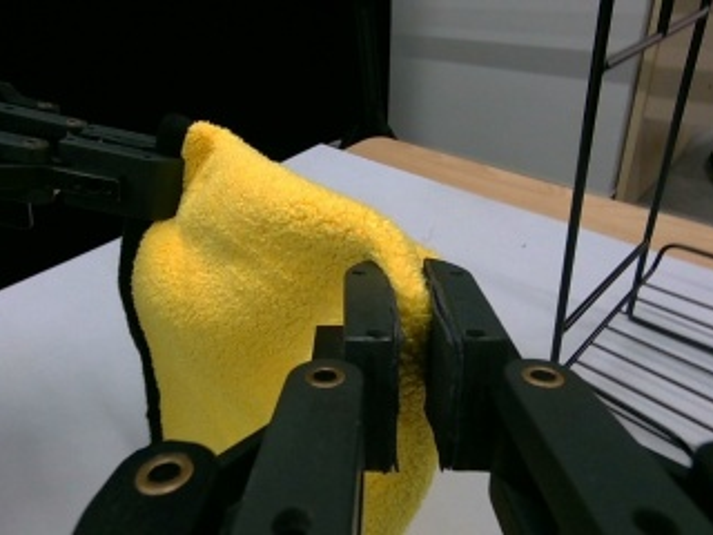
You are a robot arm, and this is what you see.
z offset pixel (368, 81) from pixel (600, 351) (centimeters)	115.6
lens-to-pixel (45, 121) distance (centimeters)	18.2
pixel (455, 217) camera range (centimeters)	46.2
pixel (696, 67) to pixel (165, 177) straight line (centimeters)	142.7
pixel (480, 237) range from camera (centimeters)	43.0
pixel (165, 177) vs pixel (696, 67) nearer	pixel (165, 177)
